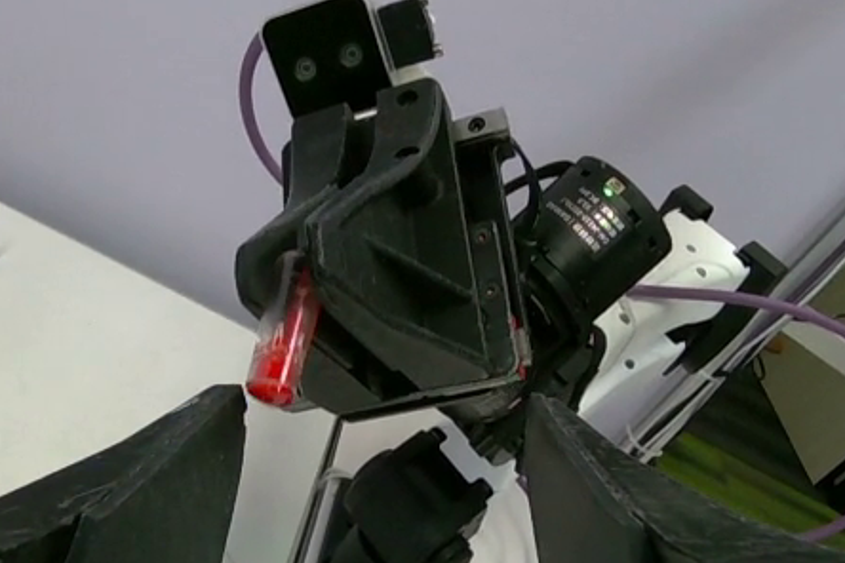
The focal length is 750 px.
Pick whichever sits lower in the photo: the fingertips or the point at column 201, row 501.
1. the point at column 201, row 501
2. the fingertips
1.

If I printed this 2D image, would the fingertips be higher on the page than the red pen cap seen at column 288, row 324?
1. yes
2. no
2.

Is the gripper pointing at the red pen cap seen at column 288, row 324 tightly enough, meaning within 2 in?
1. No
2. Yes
2.

